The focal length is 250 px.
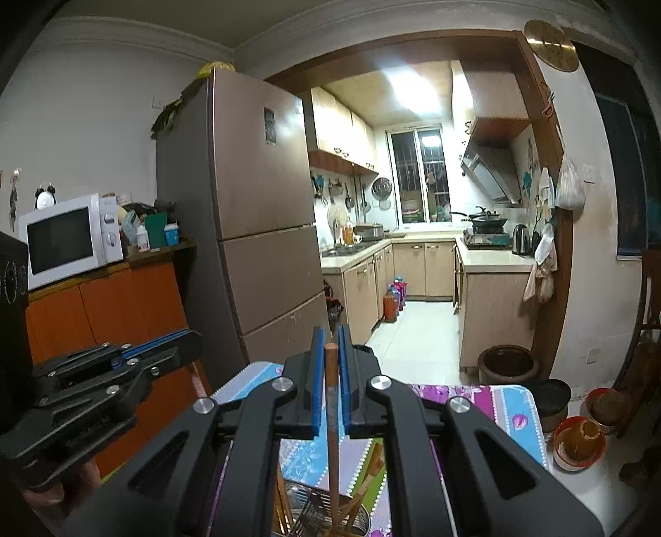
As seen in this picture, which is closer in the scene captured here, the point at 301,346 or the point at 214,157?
the point at 214,157

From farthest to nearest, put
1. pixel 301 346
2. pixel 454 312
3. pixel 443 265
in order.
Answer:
pixel 443 265 → pixel 454 312 → pixel 301 346

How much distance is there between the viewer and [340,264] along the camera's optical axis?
179.5 centimetres

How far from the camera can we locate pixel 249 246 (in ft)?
2.900

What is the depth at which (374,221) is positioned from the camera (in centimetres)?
337.9

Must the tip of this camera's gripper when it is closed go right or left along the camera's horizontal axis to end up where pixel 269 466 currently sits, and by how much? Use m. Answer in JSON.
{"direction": "left", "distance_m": 0.016}

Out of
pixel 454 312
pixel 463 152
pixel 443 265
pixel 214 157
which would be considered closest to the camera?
pixel 214 157

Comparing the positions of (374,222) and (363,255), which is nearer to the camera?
(363,255)

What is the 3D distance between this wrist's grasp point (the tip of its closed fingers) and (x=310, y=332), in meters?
1.100

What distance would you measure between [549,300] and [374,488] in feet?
4.162

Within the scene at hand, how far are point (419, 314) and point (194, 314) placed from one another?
7.448 feet

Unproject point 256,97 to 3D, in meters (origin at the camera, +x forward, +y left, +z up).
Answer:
(0.836, 0.312, 0.732)

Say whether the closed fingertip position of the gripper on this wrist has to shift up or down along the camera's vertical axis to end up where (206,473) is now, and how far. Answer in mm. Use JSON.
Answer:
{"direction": "down", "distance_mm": 17}

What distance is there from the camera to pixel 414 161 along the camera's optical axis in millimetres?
3085

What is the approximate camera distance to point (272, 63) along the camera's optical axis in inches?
47.85

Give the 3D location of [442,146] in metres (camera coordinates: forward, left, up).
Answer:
(2.858, -1.478, 1.709)

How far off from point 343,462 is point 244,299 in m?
0.658

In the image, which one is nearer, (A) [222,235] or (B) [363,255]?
(A) [222,235]

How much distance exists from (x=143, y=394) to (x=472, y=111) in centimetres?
174.8

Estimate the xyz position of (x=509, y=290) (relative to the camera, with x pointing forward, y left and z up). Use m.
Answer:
(1.223, -1.040, -0.097)

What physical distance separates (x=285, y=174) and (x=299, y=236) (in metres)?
0.286

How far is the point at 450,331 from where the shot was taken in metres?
2.157

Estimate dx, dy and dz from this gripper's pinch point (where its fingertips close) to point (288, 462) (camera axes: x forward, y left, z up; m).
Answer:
(0.233, 0.079, -0.306)

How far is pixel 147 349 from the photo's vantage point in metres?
0.108

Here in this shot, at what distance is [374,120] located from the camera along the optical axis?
2.788 meters

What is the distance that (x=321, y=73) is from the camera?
47.82 inches

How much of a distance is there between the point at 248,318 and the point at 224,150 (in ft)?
2.004
